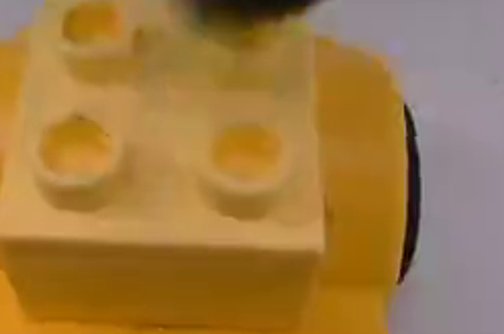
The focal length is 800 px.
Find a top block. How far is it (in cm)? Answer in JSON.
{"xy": [162, 208], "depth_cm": 7.9}
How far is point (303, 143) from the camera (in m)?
0.082
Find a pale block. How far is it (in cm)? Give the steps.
Position in the image: (162, 251)
Endpoints: (14, 137), (320, 167)
Apparent size = sqrt((320 - 14)^2 + (167 - 137)^2) = 307 px
True size: about 3.2 cm
Depth = focal length * true size / apparent size = 800 * 3.2 / 307 = 8.3 cm
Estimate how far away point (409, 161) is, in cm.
10.6
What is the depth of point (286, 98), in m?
0.084
